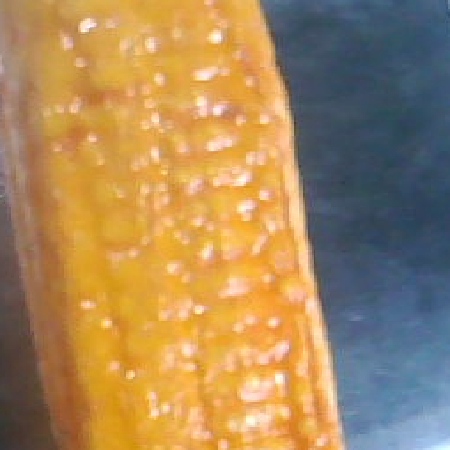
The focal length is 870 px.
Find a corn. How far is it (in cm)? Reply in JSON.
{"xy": [185, 344], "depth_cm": 9.4}
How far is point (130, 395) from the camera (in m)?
0.094
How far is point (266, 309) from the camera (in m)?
0.097
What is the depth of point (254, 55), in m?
0.100
